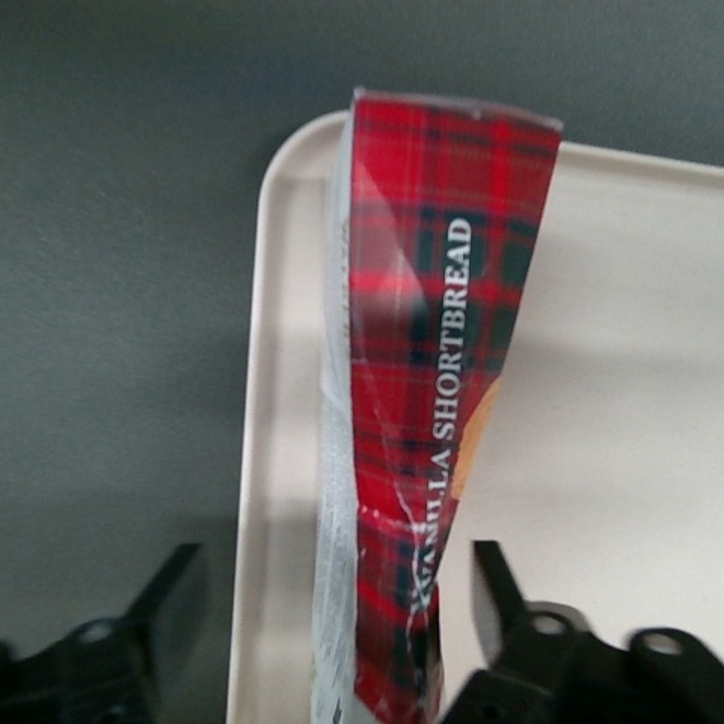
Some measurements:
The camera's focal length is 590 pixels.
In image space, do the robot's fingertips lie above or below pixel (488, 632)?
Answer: Above
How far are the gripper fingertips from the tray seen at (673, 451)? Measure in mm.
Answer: 162mm
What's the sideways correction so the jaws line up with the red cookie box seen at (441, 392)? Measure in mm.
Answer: Right 25mm
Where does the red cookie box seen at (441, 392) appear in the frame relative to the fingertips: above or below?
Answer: Above
